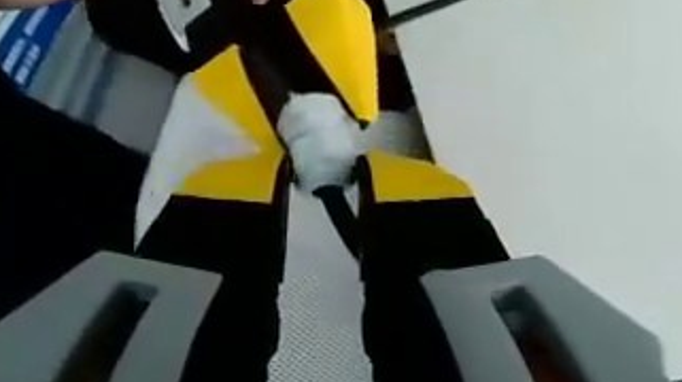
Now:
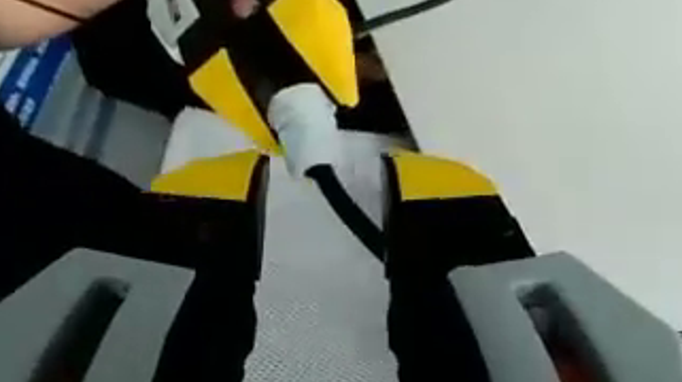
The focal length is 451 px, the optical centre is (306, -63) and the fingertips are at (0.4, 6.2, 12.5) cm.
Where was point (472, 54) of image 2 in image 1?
[492, 46]
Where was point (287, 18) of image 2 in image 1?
[306, 18]
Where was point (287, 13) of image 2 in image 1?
[306, 13]
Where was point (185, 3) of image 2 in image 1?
out of view
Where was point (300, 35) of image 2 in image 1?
[319, 39]
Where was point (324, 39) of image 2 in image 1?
[344, 45]
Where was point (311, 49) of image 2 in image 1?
[329, 56]
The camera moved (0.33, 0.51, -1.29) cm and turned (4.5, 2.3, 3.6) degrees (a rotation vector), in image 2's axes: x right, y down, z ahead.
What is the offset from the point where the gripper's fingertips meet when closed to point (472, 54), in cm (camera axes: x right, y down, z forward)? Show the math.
In image 1: (492, 46)
Lens distortion: too large to triangulate
Depth ~ 33.5 cm
Right of the camera ~ 13.3 cm
Down from the camera ~ 9.3 cm
Offset = (right, down, depth) - fingertips = (13.3, 9.3, 33.5) - (0.4, 6.2, 12.5) = (12.9, 3.1, 21.0) cm
Between the fingers? no
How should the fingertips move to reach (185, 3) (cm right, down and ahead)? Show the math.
In image 1: out of view, so can't triangulate
Depth ~ 19.0 cm
Right of the camera ~ -5.2 cm
Down from the camera ~ 2.9 cm
Offset = (right, down, depth) - fingertips = (-5.2, 2.9, 19.0) - (0.4, 6.2, 12.5) = (-5.6, -3.3, 6.5) cm
Between the fingers? no
